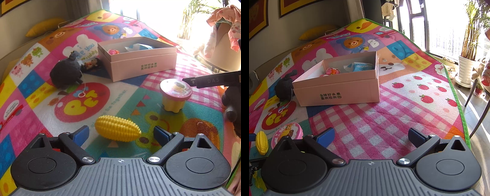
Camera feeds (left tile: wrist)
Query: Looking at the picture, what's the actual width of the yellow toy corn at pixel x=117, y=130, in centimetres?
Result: 2.9 cm
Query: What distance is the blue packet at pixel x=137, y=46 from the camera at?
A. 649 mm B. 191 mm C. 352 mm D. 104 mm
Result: C
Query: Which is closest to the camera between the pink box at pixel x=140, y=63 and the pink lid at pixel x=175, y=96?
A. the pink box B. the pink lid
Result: B
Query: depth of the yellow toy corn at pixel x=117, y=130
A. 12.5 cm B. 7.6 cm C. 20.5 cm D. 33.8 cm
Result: A
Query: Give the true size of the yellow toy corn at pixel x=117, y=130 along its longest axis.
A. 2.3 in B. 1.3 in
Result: A
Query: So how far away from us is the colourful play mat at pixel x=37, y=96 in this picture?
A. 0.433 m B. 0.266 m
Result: B
